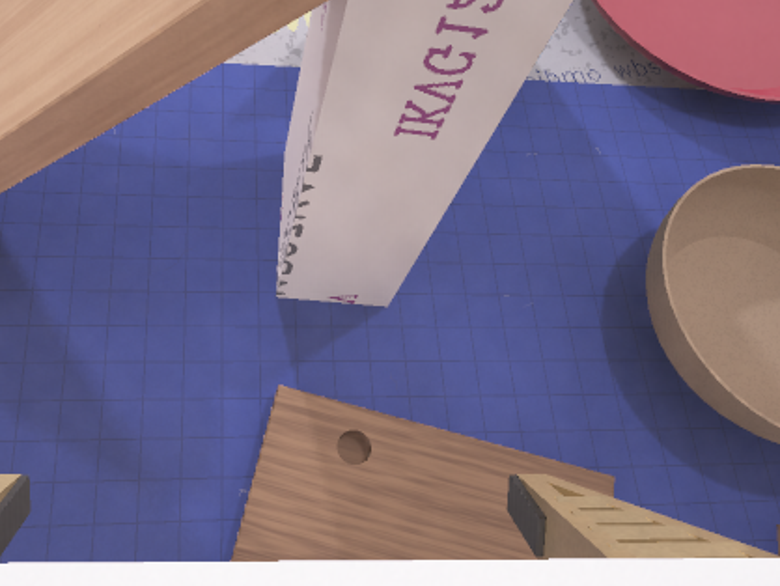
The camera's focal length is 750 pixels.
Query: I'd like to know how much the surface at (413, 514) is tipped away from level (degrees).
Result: 0
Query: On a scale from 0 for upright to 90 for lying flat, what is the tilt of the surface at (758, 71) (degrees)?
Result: 90
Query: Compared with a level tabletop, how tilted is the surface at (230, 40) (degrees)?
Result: 90
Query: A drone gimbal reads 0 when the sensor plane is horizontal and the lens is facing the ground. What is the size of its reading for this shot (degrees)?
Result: 27
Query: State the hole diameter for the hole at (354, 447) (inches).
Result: 0.4
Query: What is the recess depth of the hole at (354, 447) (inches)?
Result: 0.2
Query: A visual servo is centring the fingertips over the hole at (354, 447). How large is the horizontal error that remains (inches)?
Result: 1.6
